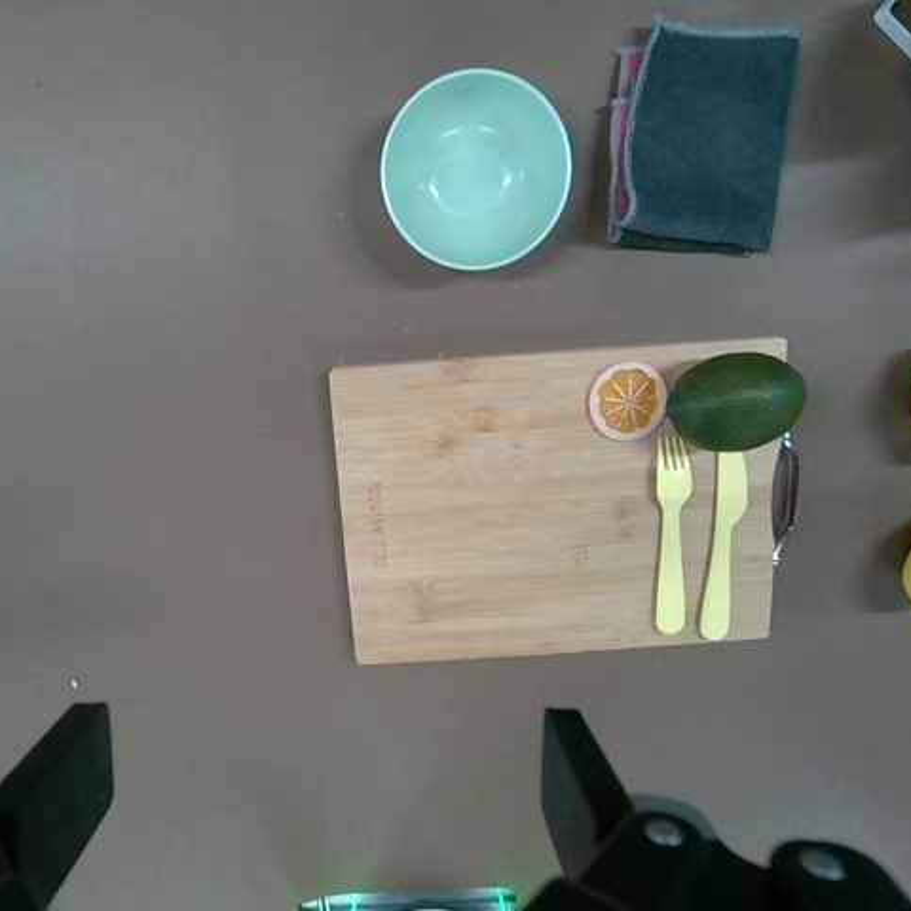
<question>How far does the cutting board at x=501, y=526 lie from the point of view of this shot, in m? Format: JSON</question>
<answer>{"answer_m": 0.560}</answer>
<question>How far does the orange slice at x=629, y=393 lie from the point of view of this shot, in m? Format: JSON</question>
<answer>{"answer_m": 0.529}</answer>
<question>How far does the green bowl at x=477, y=152 lie from the point of view of this shot, in m? Format: JSON</question>
<answer>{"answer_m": 0.491}</answer>
<question>Is the gripper to the left of the cutting board at x=501, y=526 in the image? Format: JSON</question>
<answer>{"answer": true}</answer>
<question>Gripper frame: the orange slice at x=629, y=393's up/down offset from the tool axis, in m? Format: JSON Use signs: + is up.</question>
<answer>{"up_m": 0.064}</answer>
<question>The gripper should point straight at the green bowl at x=477, y=152. How far must it move in each in-plane direction, in m? Format: JSON Count right and up as positive.</question>
<answer>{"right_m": 0.078, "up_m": 0.226}</answer>
<question>Quick one: lateral offset from the jaws to the orange slice at x=629, y=393, in m? Format: JSON Use signs: + is right.</question>
<answer>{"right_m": 0.192}</answer>
